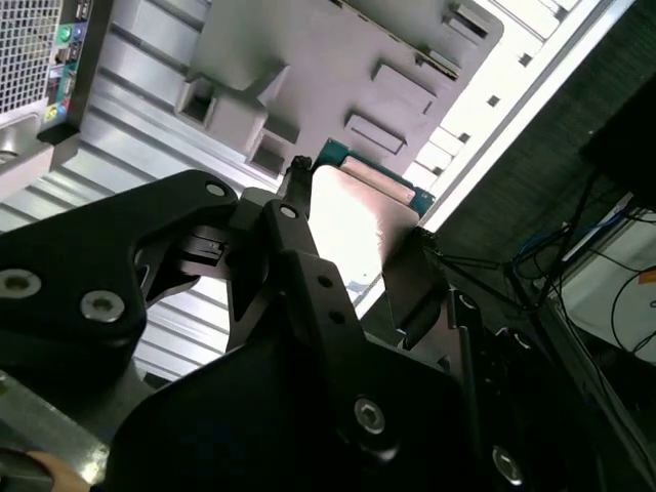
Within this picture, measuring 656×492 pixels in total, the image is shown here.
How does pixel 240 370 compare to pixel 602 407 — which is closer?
pixel 240 370

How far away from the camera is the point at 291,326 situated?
0.258 ft

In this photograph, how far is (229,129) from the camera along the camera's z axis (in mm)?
240

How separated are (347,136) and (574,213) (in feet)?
3.764

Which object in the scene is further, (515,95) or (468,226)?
(468,226)

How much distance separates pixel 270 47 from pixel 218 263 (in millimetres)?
293

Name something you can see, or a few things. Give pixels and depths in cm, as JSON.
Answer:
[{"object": "grey plastic fixture", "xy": [309, 52], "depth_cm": 34.3}, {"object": "cpu", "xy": [354, 219], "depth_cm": 14.7}]

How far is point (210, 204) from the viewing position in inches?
3.90

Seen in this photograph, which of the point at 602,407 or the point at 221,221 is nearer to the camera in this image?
the point at 221,221

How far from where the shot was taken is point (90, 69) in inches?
13.71

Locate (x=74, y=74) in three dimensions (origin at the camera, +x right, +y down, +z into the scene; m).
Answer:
(-0.216, -0.146, 0.346)

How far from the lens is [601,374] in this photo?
110.2 cm

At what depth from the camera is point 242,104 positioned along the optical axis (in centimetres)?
23.3

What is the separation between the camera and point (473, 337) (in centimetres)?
9.6

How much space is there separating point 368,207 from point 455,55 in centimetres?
25.9

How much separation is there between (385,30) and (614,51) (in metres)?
1.112

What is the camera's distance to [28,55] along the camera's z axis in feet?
0.923

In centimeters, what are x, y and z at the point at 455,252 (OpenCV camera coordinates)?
(46.1, 3.0, 144.9)
